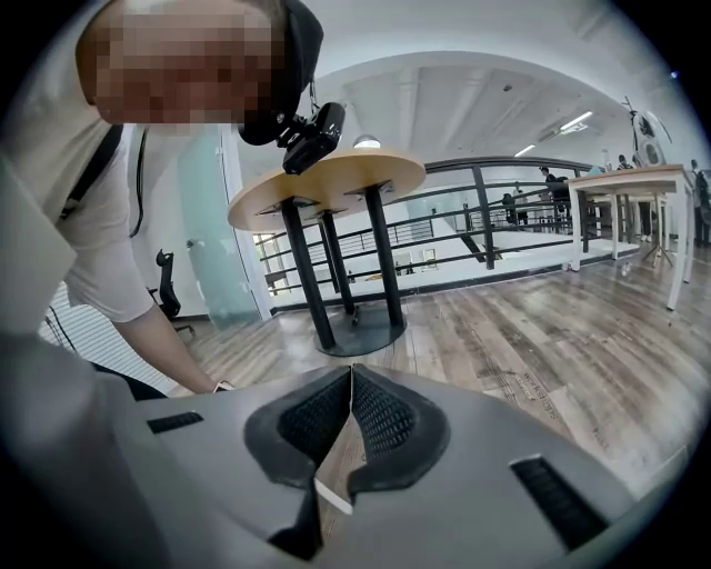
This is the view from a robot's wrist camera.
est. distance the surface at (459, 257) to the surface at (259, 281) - 5.9 ft
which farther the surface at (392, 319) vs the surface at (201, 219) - the surface at (201, 219)
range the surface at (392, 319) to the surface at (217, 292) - 6.2 ft
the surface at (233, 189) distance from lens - 4.1 ft
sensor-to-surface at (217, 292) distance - 5.2 ft
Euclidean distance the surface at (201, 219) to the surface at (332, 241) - 5.1 ft
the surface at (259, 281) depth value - 4.9 ft
